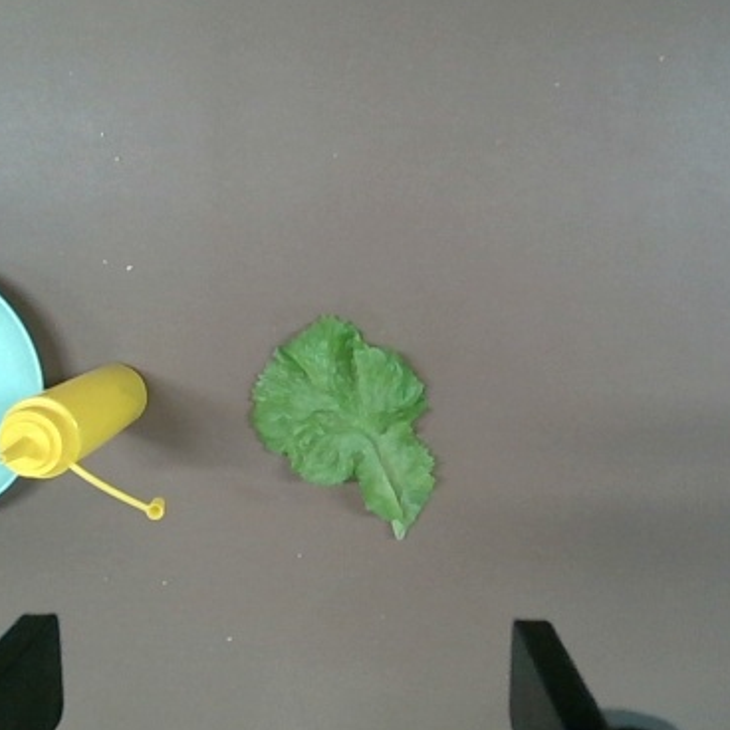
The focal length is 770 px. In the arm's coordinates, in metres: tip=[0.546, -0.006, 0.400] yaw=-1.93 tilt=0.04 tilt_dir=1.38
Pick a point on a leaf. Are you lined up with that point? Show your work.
Leaf: at (336, 399)
Going straight down, the gripper lands at: (345, 375)
Gap right in the picture ~ -0.006 m
Gap up in the picture ~ -0.017 m
Picture right, in the arm's axes = (cos(yaw), sin(yaw)) = (cos(-1.93), sin(-1.93)) = (-0.352, -0.936)
Picture up, in the arm's axes = (-sin(yaw), cos(yaw)) = (0.936, -0.352)
Move = gap right * picture right + gap up * picture up = -0.006 * (-0.352, -0.936) + (-0.017) * (0.936, -0.352) = (-0.014, 0.012) m
Target = tip + move = (0.546, -0.006) + (-0.014, 0.012) = (0.532, 0.006) m
Distance to move = sqrt((-0.014)**2 + 0.012**2) = 0.018 m
Lined up (within 0.02 m)? 0.018 < 0.02, so yes
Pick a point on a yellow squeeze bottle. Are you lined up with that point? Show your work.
Yellow squeeze bottle: at (58, 425)
Going straight down, the gripper lands at: (345, 375)
Gap right in the picture ~ -0.153 m
Gap up in the picture ~ -0.006 m
Picture right, in the arm's axes = (cos(yaw), sin(yaw)) = (cos(-1.93), sin(-1.93)) = (-0.352, -0.936)
Picture up, in the arm's axes = (-sin(yaw), cos(yaw)) = (0.936, -0.352)
Move = gap right * picture right + gap up * picture up = -0.153 * (-0.352, -0.936) + (-0.006) * (0.936, -0.352) = (0.048, 0.145) m
Target = tip + move = (0.546, -0.006) + (0.048, 0.145) = (0.594, 0.139) m
Distance to move = sqrt(0.048**2 + 0.145**2) = 0.153 m
Lined up (within 0.02 m)? 0.153 >= 0.02, so no
